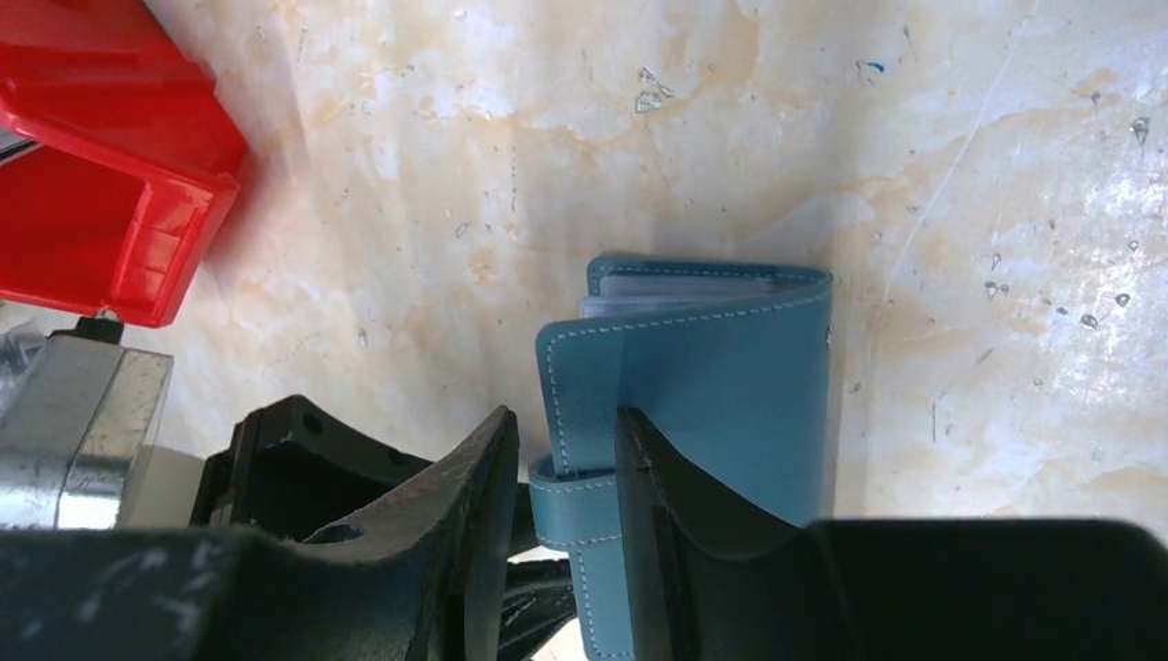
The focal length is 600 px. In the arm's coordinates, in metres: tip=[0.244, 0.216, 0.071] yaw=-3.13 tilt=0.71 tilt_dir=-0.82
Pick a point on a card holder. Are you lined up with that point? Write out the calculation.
Card holder: at (694, 347)
Spot straight below the gripper: (575, 411)
Gap right in the image ≈ 0.024 m
Gap up in the image ≈ 0.016 m
Image right, in the arm's axes = (cos(yaw), sin(yaw)) = (cos(-3.13), sin(-3.13)) = (-1.000, -0.012)
Image up, in the arm's axes = (-sin(yaw), cos(yaw)) = (0.012, -1.000)
Move = gap right × image right + gap up × image up = 0.024 × (-1.000, -0.012) + 0.016 × (0.012, -1.000) = (-0.024, -0.016) m
Goal = tip + move = (0.244, 0.216) + (-0.024, -0.016) = (0.220, 0.200) m
Distance to move = √((-0.024)² + (-0.016)²) = 0.029 m
Lined up (within 0.02 m)? 0.029 ≥ 0.02, so no
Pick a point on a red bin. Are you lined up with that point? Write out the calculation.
Red bin: at (119, 192)
Spot straight below the gripper: (575, 411)
Gap right in the image ≈ -0.292 m
Gap up in the image ≈ 0.030 m
Image right, in the arm's axes = (cos(yaw), sin(yaw)) = (cos(-3.13), sin(-3.13)) = (-1.000, -0.012)
Image up, in the arm's axes = (-sin(yaw), cos(yaw)) = (0.012, -1.000)
Move = gap right × image right + gap up × image up = -0.292 × (-1.000, -0.012) + 0.030 × (0.012, -1.000) = (0.292, -0.026) m
Goal = tip + move = (0.244, 0.216) + (0.292, -0.026) = (0.536, 0.190) m
Distance to move = √(0.292² + (-0.026)²) = 0.293 m
Lined up (within 0.02 m)? 0.293 ≥ 0.02, so no
